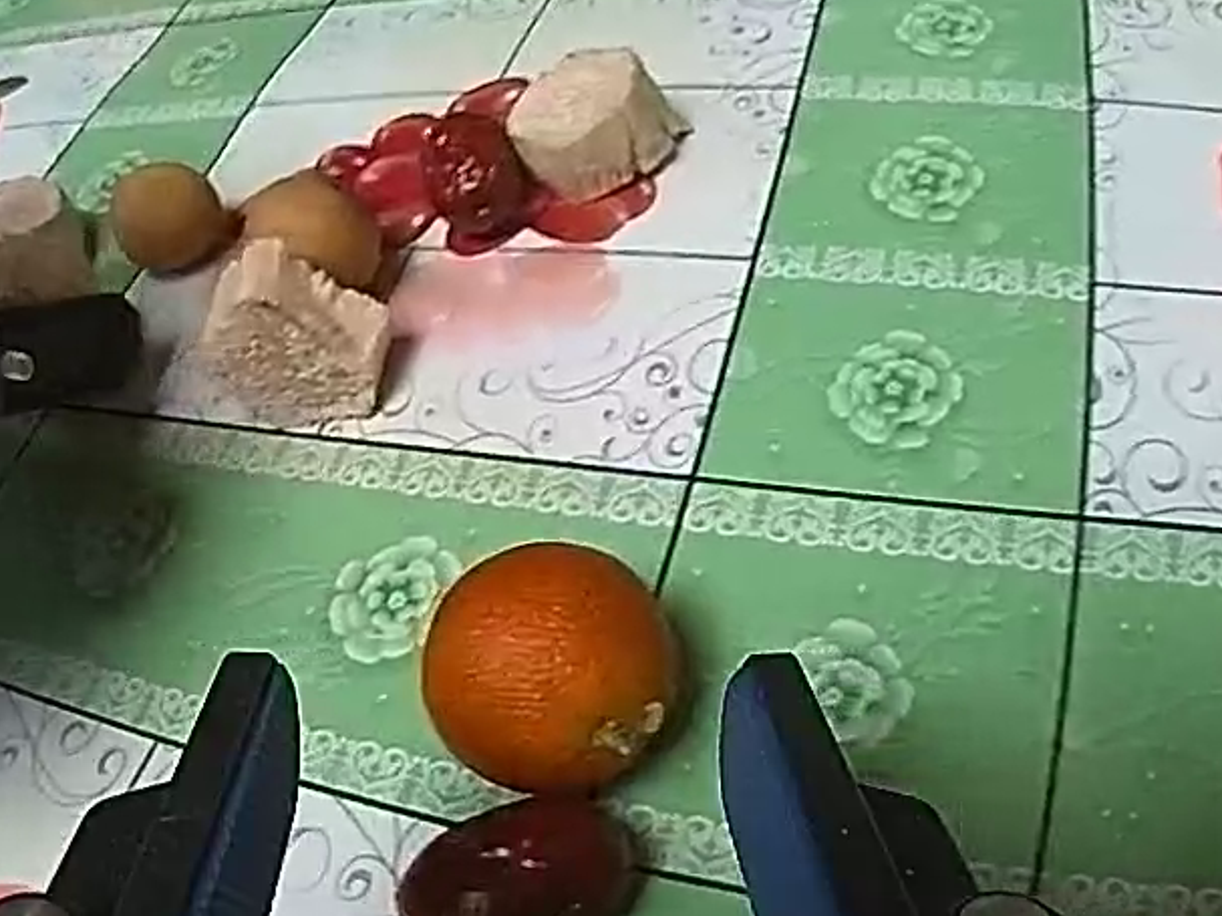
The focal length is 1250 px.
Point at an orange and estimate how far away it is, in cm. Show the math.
Pixel: (552, 659)
Edge pixels: (421, 667), (679, 667)
Span in pixels = 679 − 421 = 258 px
Real span ≈ 3.1 cm
Depth = focal length × real span ÷ span in pixels = 1250 × 3.1 ÷ 258 = 15.0 cm
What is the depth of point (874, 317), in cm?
19.6
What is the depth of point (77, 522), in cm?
22.1
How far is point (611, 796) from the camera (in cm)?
15.5
